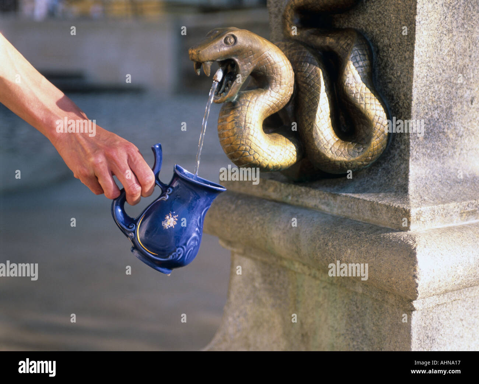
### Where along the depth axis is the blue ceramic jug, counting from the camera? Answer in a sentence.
From the lens, the blue ceramic jug is about 36.5 inches away.

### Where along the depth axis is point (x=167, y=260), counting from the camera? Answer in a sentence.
From the lens, point (x=167, y=260) is about 36.6 inches away.

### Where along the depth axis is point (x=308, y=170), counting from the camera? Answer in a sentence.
From the lens, point (x=308, y=170) is about 42.4 inches away.

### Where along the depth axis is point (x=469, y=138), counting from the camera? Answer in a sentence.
From the lens, point (x=469, y=138) is about 41.7 inches away.

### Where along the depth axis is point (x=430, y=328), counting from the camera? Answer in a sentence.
From the lens, point (x=430, y=328) is about 38.0 inches away.

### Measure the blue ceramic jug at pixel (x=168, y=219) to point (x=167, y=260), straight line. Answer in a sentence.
The segment joining the blue ceramic jug at pixel (x=168, y=219) and point (x=167, y=260) has a length of 1.9 inches.

